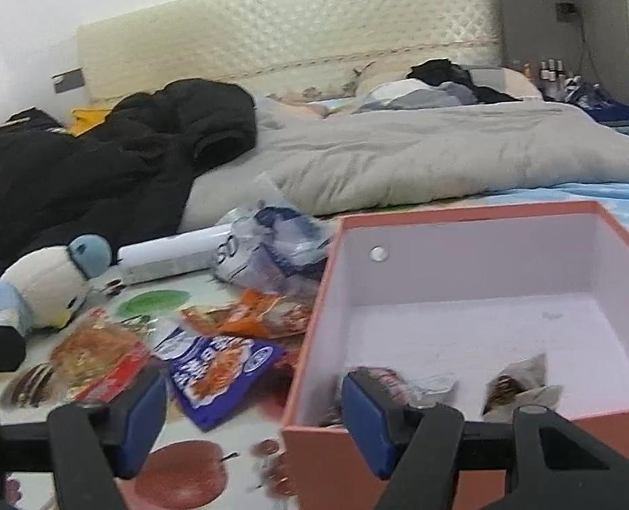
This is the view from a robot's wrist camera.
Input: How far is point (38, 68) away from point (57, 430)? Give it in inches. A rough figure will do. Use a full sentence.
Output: Between point (38, 68) and point (57, 430), the distance is 97 inches.
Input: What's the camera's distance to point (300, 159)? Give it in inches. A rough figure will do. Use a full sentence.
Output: The distance from the camera to point (300, 159) comes out to 35 inches.
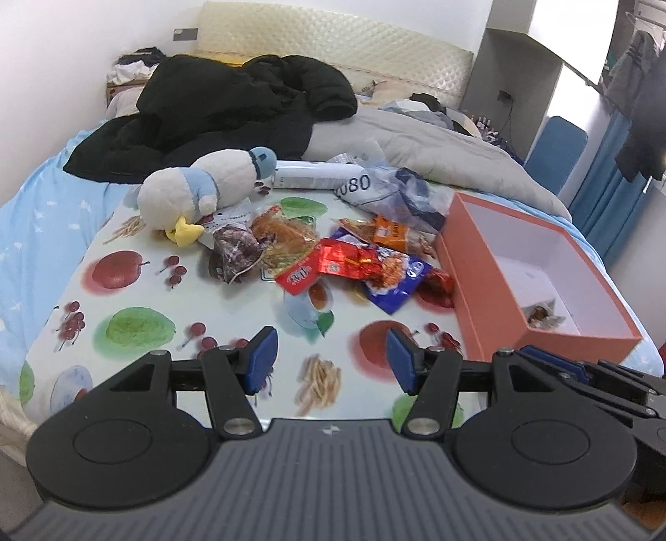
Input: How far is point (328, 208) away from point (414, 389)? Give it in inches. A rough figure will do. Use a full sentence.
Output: Between point (328, 208) and point (414, 389), the distance is 21 inches.
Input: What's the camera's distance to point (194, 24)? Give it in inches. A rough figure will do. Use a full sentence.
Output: The distance from the camera to point (194, 24) comes out to 56 inches.
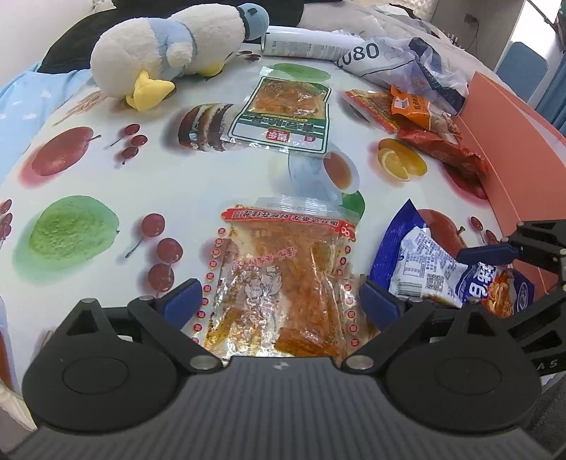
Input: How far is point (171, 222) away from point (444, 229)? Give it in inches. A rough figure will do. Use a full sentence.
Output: Between point (171, 222) and point (444, 229), the distance is 9 inches.
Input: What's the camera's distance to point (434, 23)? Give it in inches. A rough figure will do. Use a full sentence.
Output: The distance from the camera to point (434, 23) comes out to 50 inches.
